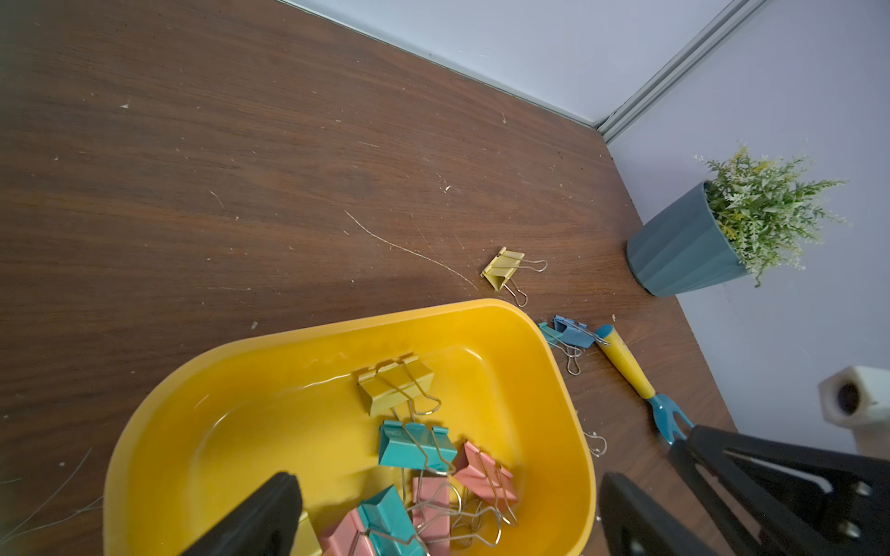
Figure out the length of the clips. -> I'd put the clips at 5.5 centimetres.
